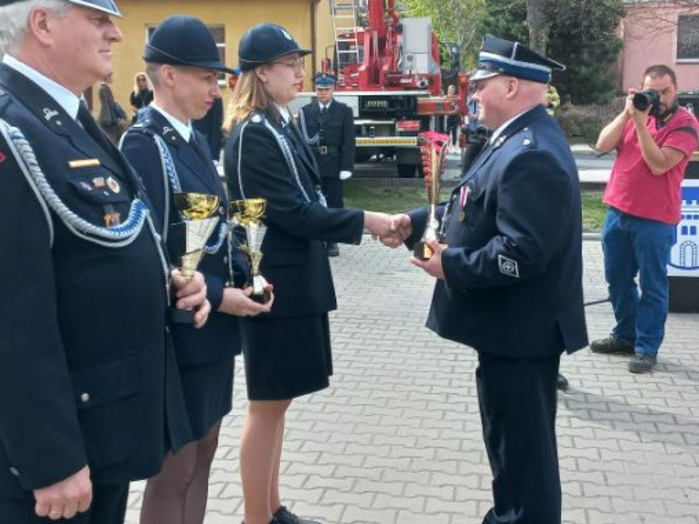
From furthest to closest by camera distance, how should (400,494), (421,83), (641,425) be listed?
(421,83)
(641,425)
(400,494)

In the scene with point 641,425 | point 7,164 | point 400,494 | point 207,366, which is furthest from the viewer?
point 641,425

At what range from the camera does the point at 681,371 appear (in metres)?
6.70

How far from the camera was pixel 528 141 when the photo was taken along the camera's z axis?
357cm

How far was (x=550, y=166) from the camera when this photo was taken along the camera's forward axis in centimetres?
352

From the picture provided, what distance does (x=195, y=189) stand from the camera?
10.5 feet

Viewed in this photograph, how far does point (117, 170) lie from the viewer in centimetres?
234

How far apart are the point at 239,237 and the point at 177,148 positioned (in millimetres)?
488

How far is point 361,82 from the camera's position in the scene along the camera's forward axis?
59.6 ft

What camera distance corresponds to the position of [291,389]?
381cm

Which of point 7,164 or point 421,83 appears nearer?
point 7,164

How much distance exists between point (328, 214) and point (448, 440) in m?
2.13

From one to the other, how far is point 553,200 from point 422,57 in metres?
15.5

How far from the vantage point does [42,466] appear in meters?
2.05

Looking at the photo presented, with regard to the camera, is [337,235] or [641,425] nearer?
[337,235]

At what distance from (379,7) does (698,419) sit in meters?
13.3

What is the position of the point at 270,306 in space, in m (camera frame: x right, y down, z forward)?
(-0.29, 0.16, 3.66)

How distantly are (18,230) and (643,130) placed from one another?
16.3 feet

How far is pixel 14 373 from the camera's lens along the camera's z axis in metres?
2.02

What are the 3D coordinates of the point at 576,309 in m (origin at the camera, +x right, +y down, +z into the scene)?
(0.87, 0.18, 3.71)

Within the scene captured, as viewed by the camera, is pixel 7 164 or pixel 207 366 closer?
pixel 7 164

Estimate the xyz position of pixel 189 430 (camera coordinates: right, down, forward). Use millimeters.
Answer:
(-451, 472, 2784)

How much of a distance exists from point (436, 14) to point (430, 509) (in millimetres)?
36156
